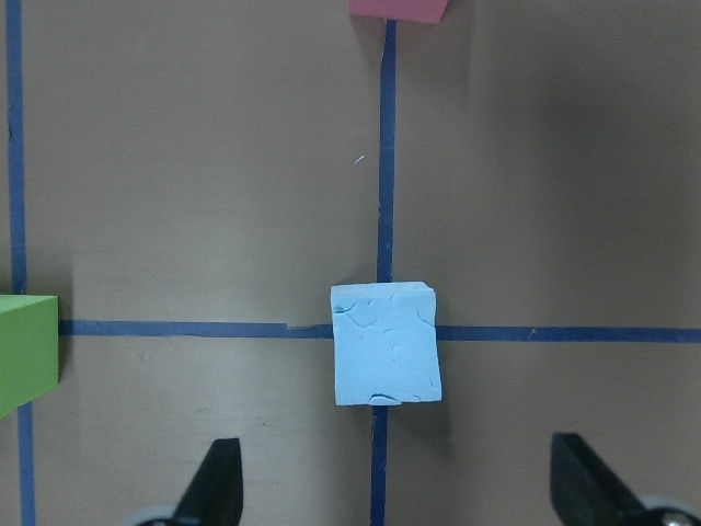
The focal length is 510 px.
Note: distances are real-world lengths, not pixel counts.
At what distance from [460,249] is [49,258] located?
271mm

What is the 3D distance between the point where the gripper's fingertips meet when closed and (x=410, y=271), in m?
0.19

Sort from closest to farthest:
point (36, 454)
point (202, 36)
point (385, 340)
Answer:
point (385, 340) → point (202, 36) → point (36, 454)

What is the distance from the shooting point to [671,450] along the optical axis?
0.35m

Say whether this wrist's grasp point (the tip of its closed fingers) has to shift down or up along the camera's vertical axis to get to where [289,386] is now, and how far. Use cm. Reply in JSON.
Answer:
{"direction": "down", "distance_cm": 2.4}

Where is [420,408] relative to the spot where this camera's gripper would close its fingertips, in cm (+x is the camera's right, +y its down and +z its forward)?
(3.3, 4.0, 18.4)

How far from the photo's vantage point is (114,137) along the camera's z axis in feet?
1.07

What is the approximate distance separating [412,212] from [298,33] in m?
0.14

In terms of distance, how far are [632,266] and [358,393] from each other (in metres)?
0.20

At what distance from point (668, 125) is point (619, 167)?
0.136 ft

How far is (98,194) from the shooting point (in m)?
0.33

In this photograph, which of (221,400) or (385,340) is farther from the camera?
(221,400)

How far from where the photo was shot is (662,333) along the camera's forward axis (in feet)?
1.12

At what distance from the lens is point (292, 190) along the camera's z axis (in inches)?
13.06

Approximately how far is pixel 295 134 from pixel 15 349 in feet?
0.69

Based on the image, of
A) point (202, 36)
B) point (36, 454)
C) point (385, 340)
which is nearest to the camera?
point (385, 340)

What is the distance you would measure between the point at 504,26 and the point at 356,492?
1.062 feet

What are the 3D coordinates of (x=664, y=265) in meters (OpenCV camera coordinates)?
(0.207, 0.000, 0.338)

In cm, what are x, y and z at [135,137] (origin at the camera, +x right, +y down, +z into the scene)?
(-14.1, -8.2, 32.8)

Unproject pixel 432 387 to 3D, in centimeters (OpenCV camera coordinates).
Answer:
(4.3, 6.7, 28.0)

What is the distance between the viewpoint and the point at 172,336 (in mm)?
339

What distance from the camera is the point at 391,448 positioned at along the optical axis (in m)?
0.35

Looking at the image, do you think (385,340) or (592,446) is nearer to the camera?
(385,340)

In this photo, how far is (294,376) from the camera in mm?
342

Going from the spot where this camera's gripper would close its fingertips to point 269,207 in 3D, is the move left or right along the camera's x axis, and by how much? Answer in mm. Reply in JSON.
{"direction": "left", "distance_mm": 67}

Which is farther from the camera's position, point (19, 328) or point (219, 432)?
point (219, 432)

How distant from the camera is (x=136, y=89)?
0.33m
